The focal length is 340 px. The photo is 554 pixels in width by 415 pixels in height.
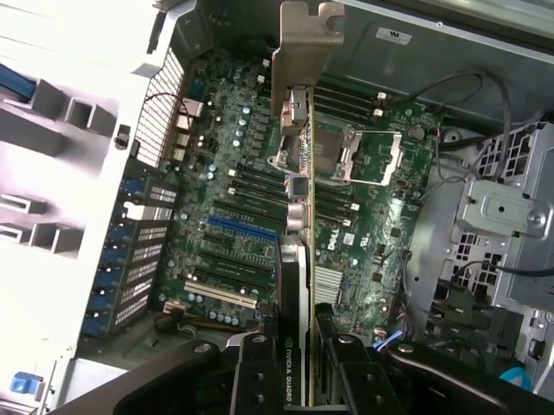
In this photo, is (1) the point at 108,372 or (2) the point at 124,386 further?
(1) the point at 108,372

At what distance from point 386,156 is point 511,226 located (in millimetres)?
152

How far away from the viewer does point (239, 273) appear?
1.344ft

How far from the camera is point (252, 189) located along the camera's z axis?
40.9cm

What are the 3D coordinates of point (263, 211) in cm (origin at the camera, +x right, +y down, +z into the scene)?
(-1.5, -0.1, 41.1)

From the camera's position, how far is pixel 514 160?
369mm

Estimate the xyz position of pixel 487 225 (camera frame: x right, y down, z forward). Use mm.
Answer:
(212, 13, 338)

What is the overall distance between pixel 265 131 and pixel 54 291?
33.4 centimetres

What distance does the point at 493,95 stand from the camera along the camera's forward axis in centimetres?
35.8

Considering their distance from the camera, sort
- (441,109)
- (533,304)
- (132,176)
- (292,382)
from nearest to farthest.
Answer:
(292,382) → (132,176) → (533,304) → (441,109)

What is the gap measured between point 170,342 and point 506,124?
39.9cm

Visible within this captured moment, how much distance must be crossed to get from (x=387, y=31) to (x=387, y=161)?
0.506 ft

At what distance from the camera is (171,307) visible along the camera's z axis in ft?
1.255

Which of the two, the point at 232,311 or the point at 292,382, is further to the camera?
the point at 232,311

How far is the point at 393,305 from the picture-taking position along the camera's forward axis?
41.4 cm

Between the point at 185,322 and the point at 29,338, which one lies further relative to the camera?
the point at 29,338

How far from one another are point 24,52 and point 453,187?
575 mm

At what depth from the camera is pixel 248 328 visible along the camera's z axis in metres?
0.395

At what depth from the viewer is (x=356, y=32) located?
321 millimetres

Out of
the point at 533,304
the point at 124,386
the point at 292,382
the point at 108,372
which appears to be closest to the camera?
the point at 124,386

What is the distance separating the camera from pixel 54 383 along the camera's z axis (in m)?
0.259

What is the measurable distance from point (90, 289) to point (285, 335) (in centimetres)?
19.1

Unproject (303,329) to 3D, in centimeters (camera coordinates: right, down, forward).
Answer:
(1.1, 4.7, 13.5)
